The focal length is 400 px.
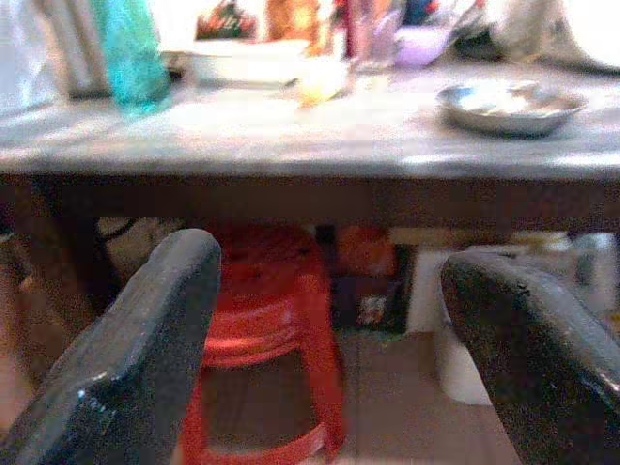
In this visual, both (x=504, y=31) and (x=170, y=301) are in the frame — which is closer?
(x=170, y=301)

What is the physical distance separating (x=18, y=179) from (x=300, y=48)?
0.465 metres

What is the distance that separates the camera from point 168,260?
0.080 metres

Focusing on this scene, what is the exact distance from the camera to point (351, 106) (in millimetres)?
558

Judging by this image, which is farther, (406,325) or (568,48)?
(406,325)

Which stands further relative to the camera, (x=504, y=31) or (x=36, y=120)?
(x=504, y=31)

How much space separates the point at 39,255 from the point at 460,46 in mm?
892

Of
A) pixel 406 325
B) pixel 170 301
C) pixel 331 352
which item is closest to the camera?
pixel 170 301

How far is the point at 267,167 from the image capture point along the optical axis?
0.396 metres

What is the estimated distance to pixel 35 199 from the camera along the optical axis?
47.8 cm

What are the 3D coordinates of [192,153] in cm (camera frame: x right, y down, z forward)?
(-12.7, -8.2, 41.5)

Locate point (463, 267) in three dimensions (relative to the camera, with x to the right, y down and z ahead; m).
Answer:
(0.037, 0.009, 0.096)

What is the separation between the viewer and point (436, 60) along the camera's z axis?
87.1 centimetres

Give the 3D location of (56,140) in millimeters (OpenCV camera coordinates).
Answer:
(-304, -107, 464)

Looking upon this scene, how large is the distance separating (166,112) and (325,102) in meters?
0.229

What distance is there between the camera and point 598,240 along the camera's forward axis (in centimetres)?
97.6

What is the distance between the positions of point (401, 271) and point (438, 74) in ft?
1.746

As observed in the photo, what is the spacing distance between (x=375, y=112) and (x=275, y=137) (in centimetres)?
15.4

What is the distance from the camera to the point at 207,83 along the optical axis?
0.724 metres

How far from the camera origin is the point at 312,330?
665 mm

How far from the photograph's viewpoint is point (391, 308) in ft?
3.688

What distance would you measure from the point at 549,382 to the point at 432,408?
0.986 m

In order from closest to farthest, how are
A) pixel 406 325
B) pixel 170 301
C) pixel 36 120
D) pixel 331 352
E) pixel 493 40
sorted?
pixel 170 301, pixel 36 120, pixel 331 352, pixel 493 40, pixel 406 325
